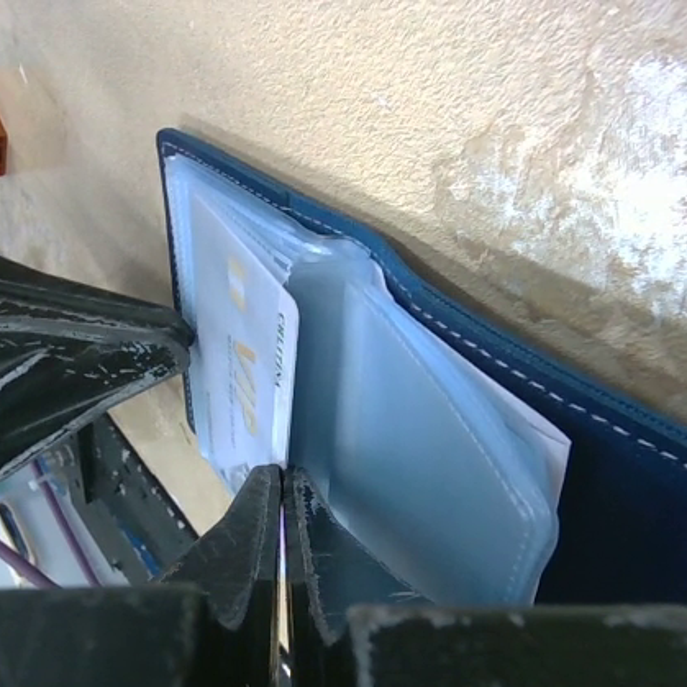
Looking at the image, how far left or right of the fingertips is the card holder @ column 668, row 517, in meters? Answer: right: 0.055m
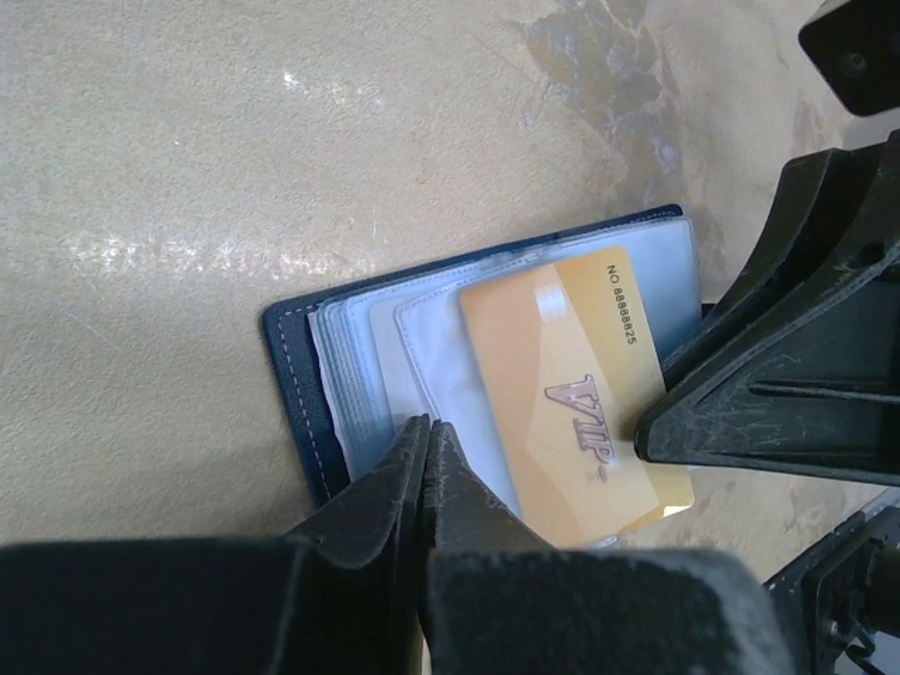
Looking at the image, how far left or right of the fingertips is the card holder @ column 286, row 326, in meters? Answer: left: 0.035m
